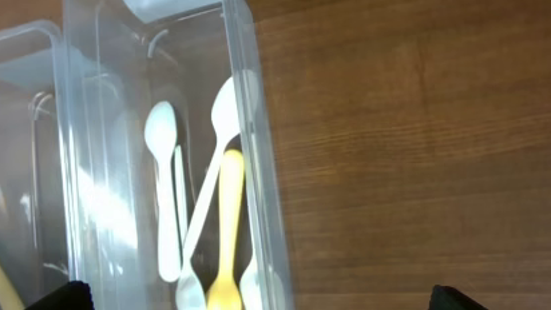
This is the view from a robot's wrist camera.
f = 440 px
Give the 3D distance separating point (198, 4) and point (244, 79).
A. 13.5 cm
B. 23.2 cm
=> A
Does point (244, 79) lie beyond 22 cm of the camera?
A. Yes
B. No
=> A
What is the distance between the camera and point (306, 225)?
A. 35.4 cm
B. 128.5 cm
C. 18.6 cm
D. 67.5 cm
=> A
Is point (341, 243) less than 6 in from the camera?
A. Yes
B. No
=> B
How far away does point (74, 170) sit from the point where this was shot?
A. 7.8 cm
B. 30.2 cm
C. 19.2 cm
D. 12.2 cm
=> B
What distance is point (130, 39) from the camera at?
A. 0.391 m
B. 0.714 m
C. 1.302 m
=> A
